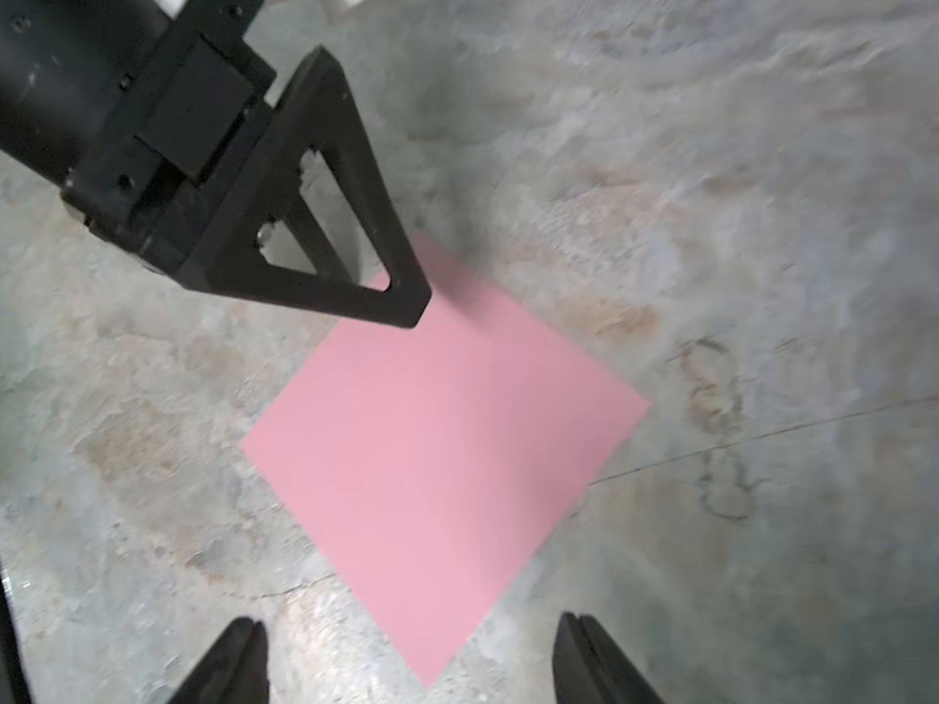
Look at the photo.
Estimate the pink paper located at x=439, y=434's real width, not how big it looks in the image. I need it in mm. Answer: 119 millimetres.
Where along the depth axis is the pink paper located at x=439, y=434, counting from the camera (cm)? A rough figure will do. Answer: 21 centimetres.
